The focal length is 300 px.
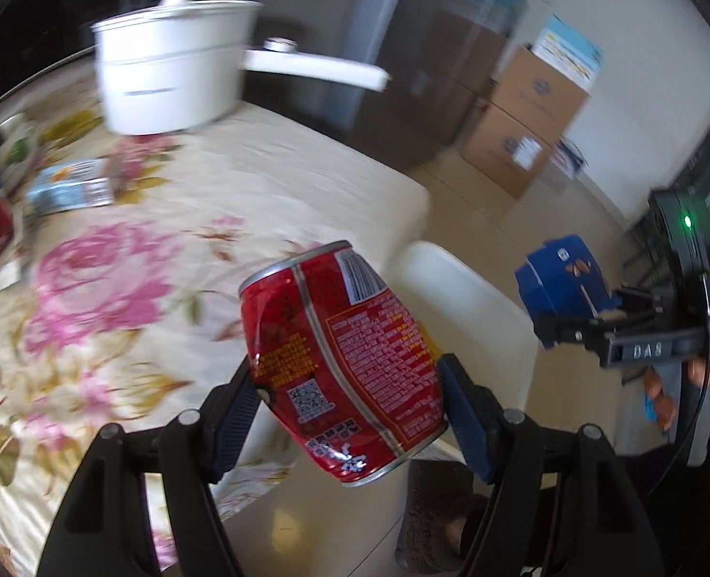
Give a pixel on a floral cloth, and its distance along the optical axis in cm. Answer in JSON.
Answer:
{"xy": [180, 211], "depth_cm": 23.4}

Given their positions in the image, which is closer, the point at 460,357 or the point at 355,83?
the point at 355,83

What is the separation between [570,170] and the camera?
1.680 m

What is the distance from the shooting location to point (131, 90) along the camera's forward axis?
0.684ft

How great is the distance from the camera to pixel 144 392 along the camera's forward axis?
5.79 inches

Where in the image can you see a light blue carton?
[69, 187]

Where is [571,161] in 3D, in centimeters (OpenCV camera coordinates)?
(164.3, -94.8, 162.9)

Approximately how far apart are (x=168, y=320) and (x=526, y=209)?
133.0 centimetres

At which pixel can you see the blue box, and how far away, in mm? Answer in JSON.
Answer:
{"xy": [562, 278], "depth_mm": 180}

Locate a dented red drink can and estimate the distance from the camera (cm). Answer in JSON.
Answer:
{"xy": [338, 355], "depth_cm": 9.7}

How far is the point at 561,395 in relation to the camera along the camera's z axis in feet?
2.088

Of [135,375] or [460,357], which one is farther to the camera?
[460,357]

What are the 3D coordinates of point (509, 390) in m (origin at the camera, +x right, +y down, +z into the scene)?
(0.194, 0.128, 0.318)

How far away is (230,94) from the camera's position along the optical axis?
0.315m

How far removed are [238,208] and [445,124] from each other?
0.880m

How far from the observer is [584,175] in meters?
1.816

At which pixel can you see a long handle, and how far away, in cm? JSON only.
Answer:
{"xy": [319, 67], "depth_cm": 32.0}

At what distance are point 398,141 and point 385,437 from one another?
72.4cm

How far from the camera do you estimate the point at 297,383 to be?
9.3 centimetres

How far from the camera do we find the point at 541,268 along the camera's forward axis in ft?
0.598

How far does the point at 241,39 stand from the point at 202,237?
10.81 inches

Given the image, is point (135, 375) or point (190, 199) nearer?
point (135, 375)
